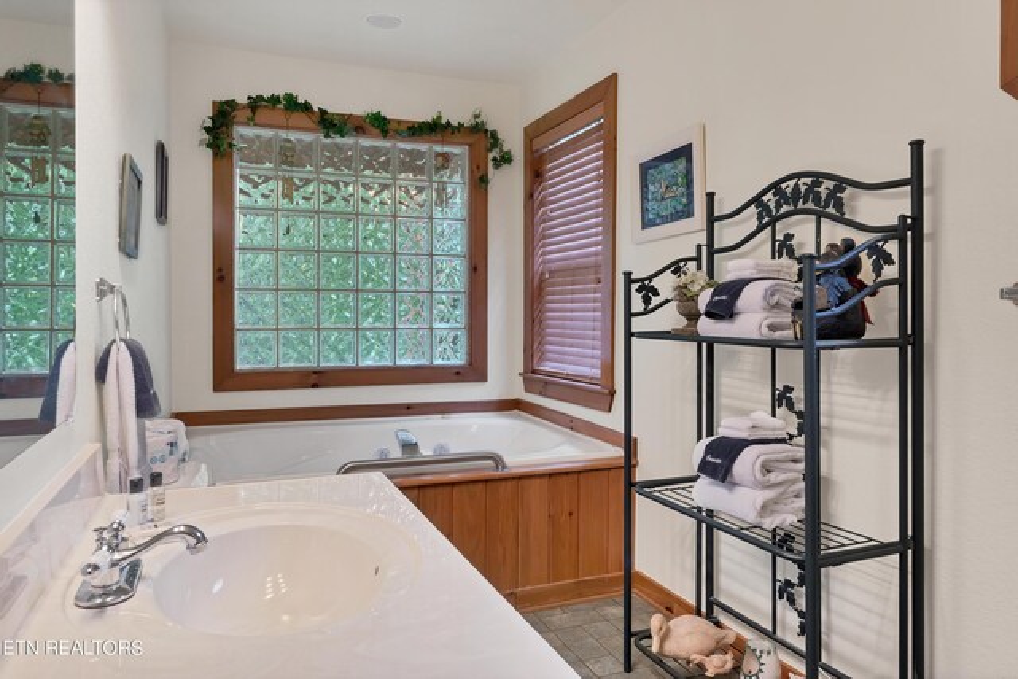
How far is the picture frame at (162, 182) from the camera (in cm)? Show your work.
Opposite edges: (162, 140), (161, 224)
True span ≈ 36.7 cm
Span in the image = √((162 - 161)² + (224 - 140)²) = 84 px
Focal length ≈ 680 px
Distance = focal length · true span / span in the image = 680 · 36.7 / 84 = 297.1 cm
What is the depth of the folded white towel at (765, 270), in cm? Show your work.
Opposite edges: (724, 268), (798, 270)
True span ≈ 19.7 cm
Span in the image = √((798 - 724)² + (270 - 268)²) = 74 px
Distance = focal length · true span / span in the image = 680 · 19.7 / 74 = 181.0 cm
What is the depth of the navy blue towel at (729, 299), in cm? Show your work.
Opposite edges: (703, 315), (766, 279)
True span ≈ 19.6 cm
Span in the image = √((766 - 703)² + (315 - 279)²) = 73 px
Distance = focal length · true span / span in the image = 680 · 19.6 / 73 = 182.6 cm
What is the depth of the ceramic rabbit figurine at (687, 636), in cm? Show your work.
Opposite edges: (651, 635), (736, 637)
True span ≈ 26.9 cm
Span in the image = √((736 - 651)² + (637 - 635)²) = 85 px
Distance = focal length · true span / span in the image = 680 · 26.9 / 85 = 215.2 cm
